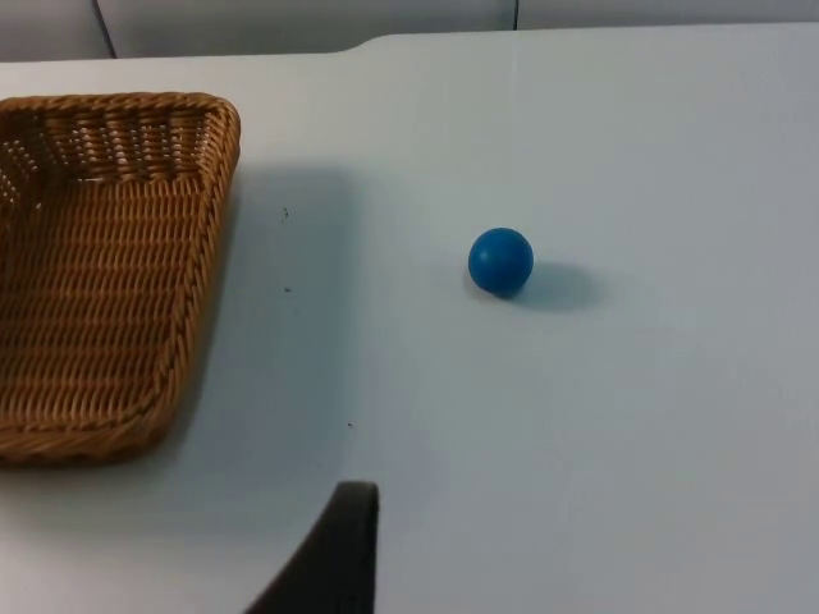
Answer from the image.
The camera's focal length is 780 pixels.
Estimate the small blue ball's real width, not how big it looks in the image. In cm, please.

Around 4.0 centimetres.

Kindly provide the distance between the basket at (x=193, y=294) and the small blue ball at (x=499, y=262). In cm, please.

Around 18.5 centimetres.

